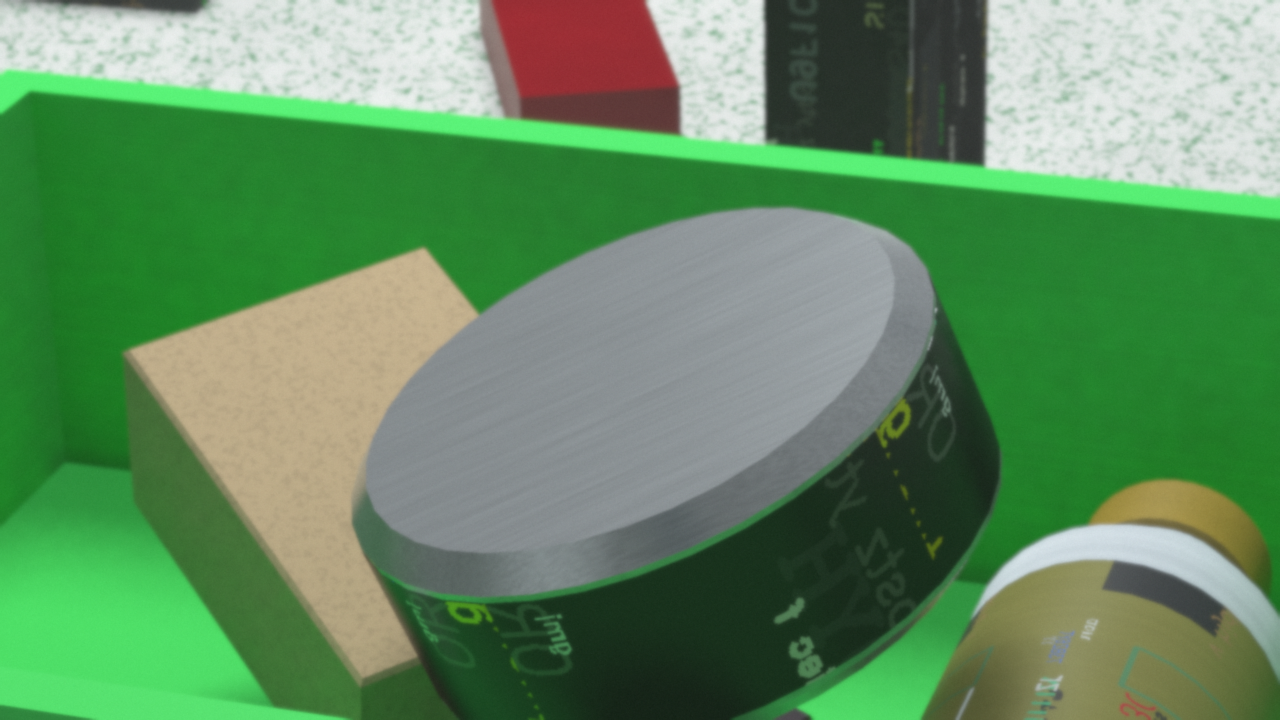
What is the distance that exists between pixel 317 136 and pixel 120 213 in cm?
4.2

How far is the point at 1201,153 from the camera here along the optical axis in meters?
0.83

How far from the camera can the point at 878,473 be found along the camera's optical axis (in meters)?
0.50

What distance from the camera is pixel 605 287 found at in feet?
1.79

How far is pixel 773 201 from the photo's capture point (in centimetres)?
63.4

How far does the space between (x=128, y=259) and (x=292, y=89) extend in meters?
0.20

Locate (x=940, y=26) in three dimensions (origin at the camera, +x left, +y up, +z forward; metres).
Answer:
(-0.058, 0.064, 0.747)

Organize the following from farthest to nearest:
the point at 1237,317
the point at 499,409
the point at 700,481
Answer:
the point at 1237,317
the point at 499,409
the point at 700,481

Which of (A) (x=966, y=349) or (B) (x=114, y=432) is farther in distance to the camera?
(B) (x=114, y=432)

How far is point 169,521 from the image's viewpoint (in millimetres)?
602

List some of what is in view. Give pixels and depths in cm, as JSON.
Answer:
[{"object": "can", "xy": [681, 475], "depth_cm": 49.4}]

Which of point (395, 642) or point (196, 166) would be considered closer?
point (395, 642)

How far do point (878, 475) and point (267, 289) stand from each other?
20.2 centimetres

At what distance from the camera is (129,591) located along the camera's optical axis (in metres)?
0.66

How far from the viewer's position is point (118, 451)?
0.70 metres

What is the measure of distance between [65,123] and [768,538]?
0.22m

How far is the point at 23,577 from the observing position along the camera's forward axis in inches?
26.03

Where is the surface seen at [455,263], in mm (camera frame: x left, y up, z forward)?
(31, 16, 658)
